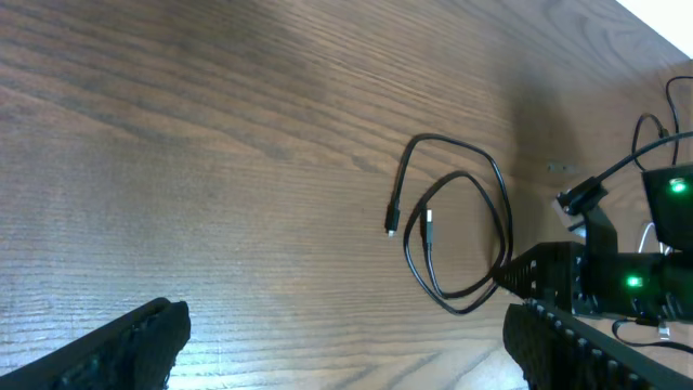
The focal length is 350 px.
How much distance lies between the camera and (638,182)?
62.5 cm

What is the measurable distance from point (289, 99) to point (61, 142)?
0.156m

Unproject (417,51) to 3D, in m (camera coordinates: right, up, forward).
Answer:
(0.071, 0.149, 0.362)

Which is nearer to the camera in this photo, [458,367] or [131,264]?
[131,264]

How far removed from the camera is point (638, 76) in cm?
63.4

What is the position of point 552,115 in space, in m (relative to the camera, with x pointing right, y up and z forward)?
(0.285, 0.112, 0.489)

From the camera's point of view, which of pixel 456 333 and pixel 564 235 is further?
pixel 564 235

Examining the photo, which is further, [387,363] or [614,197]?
[614,197]

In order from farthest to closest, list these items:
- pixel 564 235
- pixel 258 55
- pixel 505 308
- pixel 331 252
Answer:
pixel 564 235 → pixel 505 308 → pixel 331 252 → pixel 258 55

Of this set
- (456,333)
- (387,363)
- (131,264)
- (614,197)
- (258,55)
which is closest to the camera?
(131,264)

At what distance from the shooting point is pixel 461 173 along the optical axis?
0.392 metres

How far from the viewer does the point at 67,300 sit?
214mm

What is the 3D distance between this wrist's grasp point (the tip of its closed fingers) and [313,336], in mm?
221

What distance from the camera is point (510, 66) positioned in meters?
0.442

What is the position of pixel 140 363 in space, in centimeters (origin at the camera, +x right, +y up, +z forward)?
(-4.8, -3.9, 8.1)

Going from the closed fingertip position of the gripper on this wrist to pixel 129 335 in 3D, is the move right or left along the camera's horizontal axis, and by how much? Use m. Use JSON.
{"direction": "left", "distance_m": 0.047}

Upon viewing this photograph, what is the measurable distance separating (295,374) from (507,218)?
0.998 feet

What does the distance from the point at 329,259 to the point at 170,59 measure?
0.642 ft

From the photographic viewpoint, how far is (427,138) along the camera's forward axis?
1.202 ft

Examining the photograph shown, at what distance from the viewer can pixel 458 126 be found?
39.1 centimetres

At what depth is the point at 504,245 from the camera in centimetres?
42.7

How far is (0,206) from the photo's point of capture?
19.9 cm

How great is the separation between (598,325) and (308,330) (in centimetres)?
49.4

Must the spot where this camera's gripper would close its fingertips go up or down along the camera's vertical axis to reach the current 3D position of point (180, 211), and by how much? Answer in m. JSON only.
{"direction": "up", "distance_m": 0.022}

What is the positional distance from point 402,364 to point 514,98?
345 mm

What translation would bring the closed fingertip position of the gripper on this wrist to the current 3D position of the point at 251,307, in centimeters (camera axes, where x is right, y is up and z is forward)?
(-7.4, -5.2, 17.6)

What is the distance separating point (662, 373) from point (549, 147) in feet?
1.602
